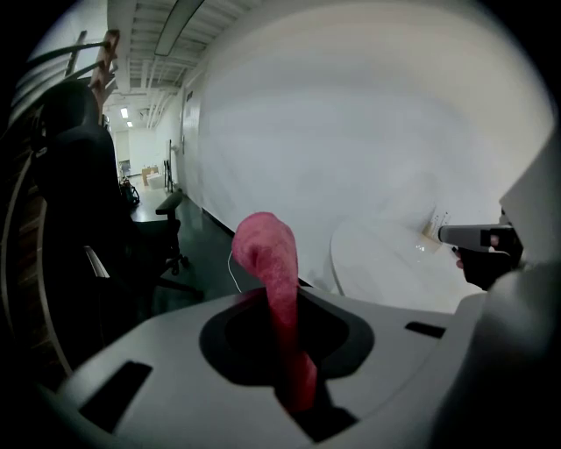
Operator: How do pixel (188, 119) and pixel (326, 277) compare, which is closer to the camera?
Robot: pixel (326, 277)
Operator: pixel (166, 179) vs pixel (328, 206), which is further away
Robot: pixel (166, 179)
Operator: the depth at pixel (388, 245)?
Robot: around 28.7 centimetres
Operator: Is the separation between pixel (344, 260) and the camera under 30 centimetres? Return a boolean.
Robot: true
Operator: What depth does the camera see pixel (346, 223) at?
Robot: around 35.4 centimetres
